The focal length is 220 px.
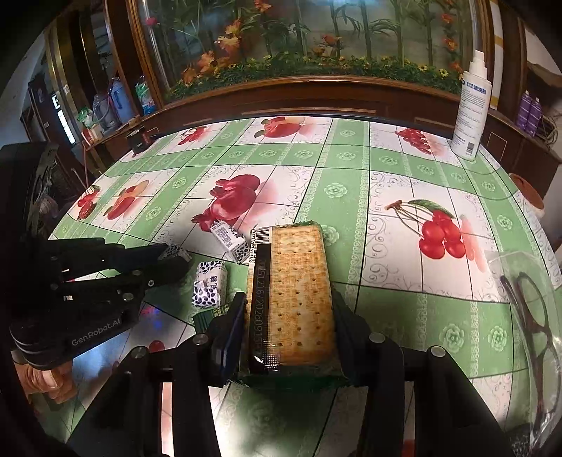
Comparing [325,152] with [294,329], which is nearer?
[294,329]

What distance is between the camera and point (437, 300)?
0.12 m

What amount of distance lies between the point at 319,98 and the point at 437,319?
3.300 feet

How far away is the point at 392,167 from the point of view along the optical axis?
0.21m

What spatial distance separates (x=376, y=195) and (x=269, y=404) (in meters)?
0.19

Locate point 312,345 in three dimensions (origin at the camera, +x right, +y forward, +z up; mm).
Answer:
(12, 91, -47)

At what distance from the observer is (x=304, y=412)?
0.09 meters

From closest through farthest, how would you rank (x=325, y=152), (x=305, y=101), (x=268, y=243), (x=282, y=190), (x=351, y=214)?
(x=268, y=243) → (x=351, y=214) → (x=282, y=190) → (x=325, y=152) → (x=305, y=101)

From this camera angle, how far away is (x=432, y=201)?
176 mm

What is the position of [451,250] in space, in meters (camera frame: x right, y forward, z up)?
(0.135, 0.140, -0.007)

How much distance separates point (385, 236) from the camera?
15.9cm

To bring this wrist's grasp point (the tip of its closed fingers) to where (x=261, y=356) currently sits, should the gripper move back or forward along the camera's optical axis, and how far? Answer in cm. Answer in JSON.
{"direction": "back", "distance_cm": 4.1}

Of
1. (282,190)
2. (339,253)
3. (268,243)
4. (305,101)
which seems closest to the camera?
(268,243)

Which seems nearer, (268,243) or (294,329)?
(294,329)

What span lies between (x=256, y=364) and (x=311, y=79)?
40.41 inches

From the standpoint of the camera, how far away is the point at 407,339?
10.8 centimetres

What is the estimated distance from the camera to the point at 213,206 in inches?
8.35

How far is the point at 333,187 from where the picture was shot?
203mm

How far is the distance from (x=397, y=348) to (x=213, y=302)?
0.11 m

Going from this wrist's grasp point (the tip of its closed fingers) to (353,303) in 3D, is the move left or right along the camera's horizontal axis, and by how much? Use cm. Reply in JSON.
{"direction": "right", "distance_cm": 4.2}

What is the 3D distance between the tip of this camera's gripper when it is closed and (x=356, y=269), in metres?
0.05

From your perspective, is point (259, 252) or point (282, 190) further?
point (282, 190)

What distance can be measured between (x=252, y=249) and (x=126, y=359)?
0.312ft

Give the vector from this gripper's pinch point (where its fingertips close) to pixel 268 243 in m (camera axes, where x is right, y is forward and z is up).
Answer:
(-0.012, 0.005, 0.036)

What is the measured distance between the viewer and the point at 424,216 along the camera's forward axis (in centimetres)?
16.5

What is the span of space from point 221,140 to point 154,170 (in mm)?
131

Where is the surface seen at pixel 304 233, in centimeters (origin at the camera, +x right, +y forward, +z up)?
(1.1, 13.7, 0.5)
